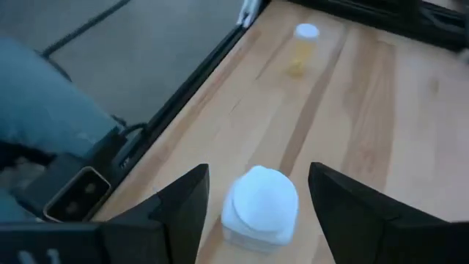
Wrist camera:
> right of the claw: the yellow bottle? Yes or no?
yes
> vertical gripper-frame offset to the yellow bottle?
up: 69 mm
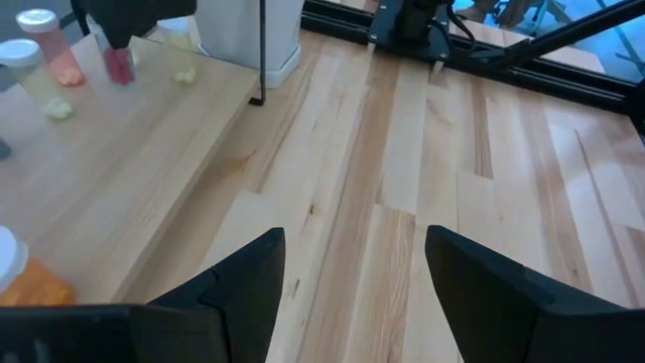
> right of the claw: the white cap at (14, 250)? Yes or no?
no
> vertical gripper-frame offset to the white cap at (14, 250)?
down: 26 mm
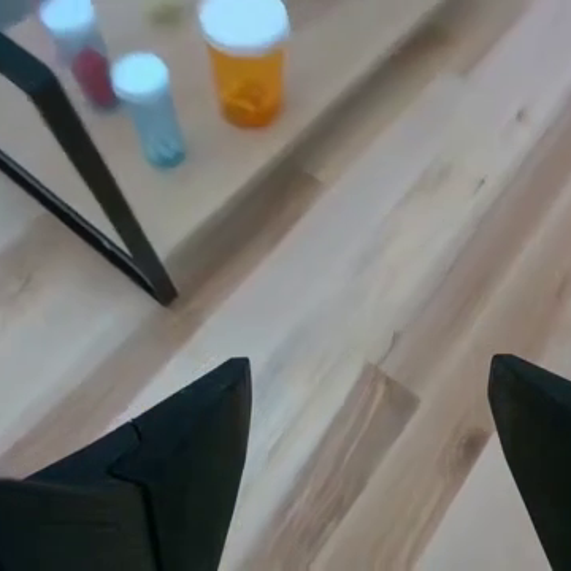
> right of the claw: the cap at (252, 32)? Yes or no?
no
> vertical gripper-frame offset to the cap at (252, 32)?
up: 90 mm
